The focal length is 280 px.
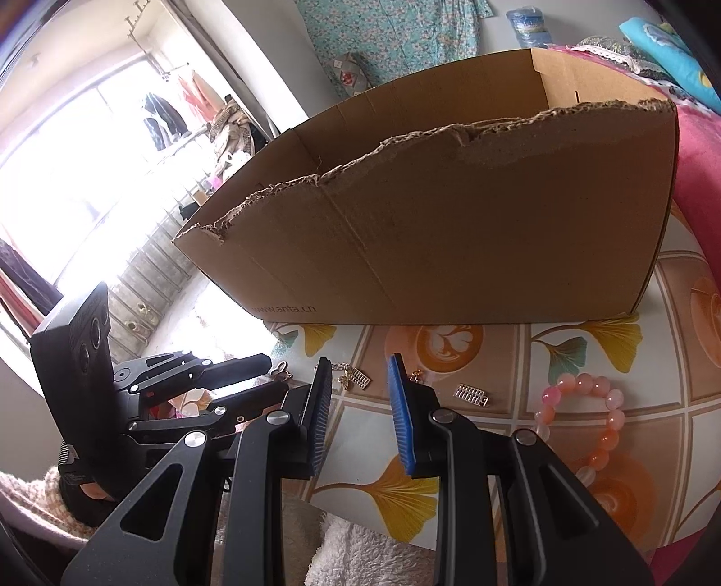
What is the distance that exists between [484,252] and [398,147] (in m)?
0.06

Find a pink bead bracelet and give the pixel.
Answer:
(580,418)

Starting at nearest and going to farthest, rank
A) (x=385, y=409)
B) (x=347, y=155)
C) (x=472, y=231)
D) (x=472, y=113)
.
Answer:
(x=472, y=231), (x=385, y=409), (x=472, y=113), (x=347, y=155)

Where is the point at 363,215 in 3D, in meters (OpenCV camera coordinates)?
(0.002, -0.033, 0.108)

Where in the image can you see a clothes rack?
[177,144]

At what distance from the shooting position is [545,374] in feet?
0.37

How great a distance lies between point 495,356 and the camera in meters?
0.13

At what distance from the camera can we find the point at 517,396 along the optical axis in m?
0.11

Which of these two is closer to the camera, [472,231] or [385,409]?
[472,231]

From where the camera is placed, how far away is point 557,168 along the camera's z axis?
6.2 centimetres

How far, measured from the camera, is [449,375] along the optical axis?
141mm

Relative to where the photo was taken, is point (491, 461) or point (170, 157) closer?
point (491, 461)

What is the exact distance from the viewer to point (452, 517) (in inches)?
1.76

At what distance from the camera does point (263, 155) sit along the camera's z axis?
0.27 meters

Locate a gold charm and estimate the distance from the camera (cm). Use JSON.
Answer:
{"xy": [357, 377], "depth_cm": 16.9}

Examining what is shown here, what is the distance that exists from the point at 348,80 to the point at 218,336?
2059 millimetres

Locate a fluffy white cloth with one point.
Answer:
[360, 550]

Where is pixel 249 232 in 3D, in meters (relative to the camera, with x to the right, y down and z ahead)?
(-0.058, -0.036, 0.139)

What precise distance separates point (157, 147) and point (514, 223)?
2.81m

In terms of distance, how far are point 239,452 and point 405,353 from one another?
0.12 m

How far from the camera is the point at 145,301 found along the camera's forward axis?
1943mm
